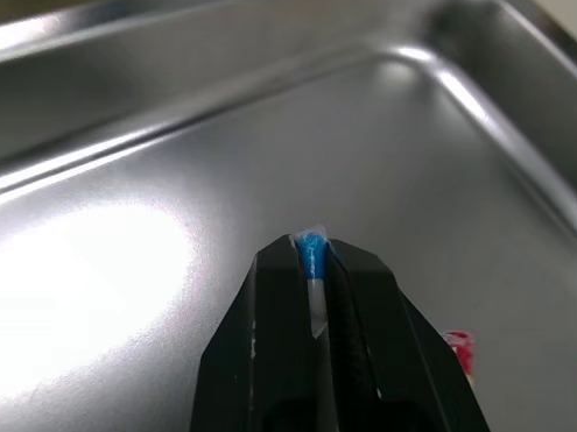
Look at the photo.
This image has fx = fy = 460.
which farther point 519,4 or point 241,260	point 519,4
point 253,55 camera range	129 mm
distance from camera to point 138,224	110 mm
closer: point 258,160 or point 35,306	point 35,306
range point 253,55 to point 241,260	60 mm
